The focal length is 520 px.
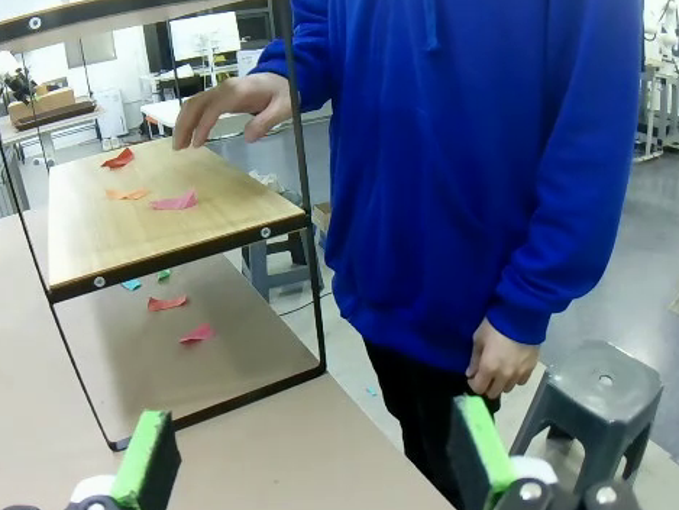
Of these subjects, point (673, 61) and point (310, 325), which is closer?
point (310, 325)

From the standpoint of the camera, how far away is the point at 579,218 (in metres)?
0.425

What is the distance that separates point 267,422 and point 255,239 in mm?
157

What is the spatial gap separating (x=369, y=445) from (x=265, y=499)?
3.70 inches

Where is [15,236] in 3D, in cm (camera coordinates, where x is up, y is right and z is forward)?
(3.7, -61.4, 85.4)

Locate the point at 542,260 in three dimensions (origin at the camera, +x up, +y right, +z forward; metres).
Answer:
(-0.004, 0.184, 0.448)

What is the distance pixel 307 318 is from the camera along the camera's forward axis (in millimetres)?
2181

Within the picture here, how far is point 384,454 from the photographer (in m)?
0.385

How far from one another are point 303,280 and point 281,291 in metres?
0.118

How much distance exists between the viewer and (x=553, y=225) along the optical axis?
0.440 m

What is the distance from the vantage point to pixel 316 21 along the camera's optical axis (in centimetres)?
62.2

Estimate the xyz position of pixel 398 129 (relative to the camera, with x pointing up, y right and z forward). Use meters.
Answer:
(0.127, 0.062, 0.518)

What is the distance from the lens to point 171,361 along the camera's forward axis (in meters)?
0.506

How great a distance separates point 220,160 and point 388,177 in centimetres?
18.7

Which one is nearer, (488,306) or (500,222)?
(500,222)

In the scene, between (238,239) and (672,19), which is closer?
(238,239)

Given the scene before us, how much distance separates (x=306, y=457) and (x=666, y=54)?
476.3 cm

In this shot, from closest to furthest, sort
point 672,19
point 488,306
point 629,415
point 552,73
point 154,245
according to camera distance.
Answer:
point 154,245, point 552,73, point 488,306, point 629,415, point 672,19

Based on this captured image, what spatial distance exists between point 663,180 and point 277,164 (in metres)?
2.730

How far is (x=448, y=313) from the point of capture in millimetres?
568

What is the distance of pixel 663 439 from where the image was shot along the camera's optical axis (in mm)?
1255

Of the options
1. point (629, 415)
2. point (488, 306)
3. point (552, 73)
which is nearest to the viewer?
point (552, 73)

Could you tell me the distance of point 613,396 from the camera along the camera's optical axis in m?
0.984
